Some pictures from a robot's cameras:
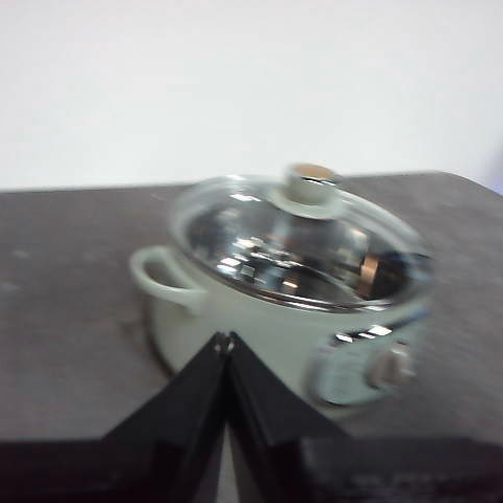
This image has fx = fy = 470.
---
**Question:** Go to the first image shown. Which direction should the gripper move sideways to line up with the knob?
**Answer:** Right

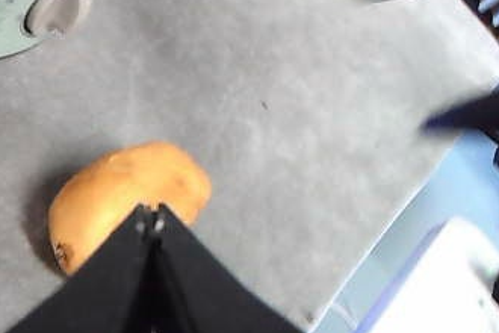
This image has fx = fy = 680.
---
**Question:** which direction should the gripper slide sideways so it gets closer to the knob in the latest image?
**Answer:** Left

